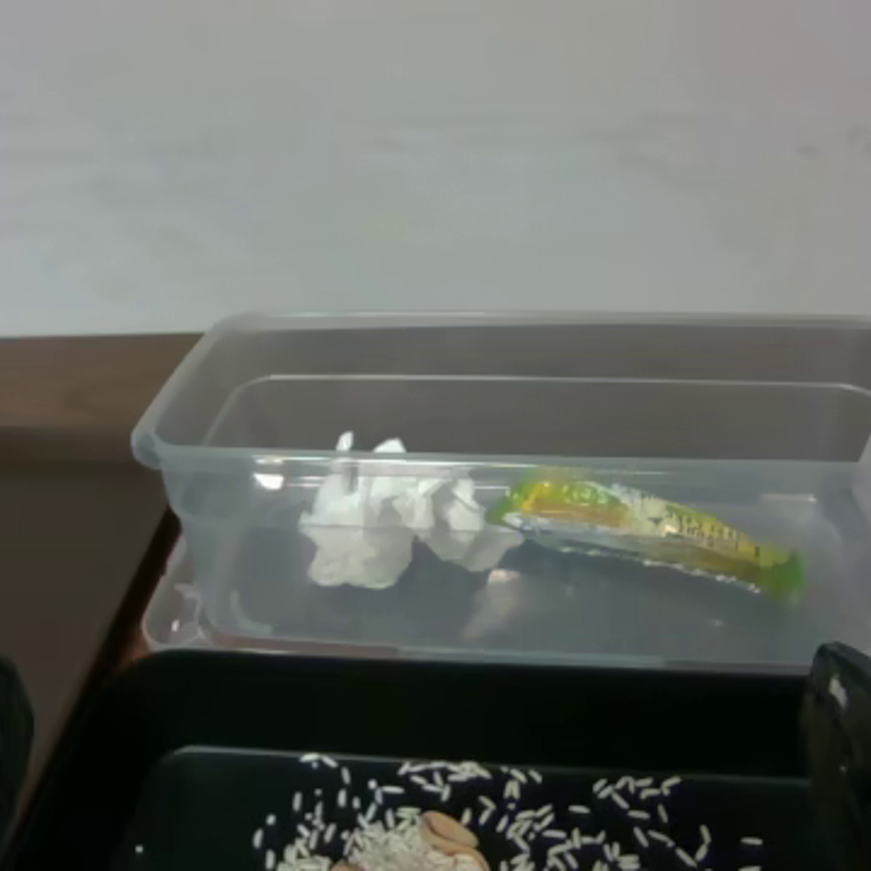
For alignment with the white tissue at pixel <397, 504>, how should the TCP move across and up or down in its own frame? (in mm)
2 left; 70 down
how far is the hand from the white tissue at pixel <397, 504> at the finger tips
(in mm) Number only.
188
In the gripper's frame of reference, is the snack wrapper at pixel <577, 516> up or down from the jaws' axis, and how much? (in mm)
74 down
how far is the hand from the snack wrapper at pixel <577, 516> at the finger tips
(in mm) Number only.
198
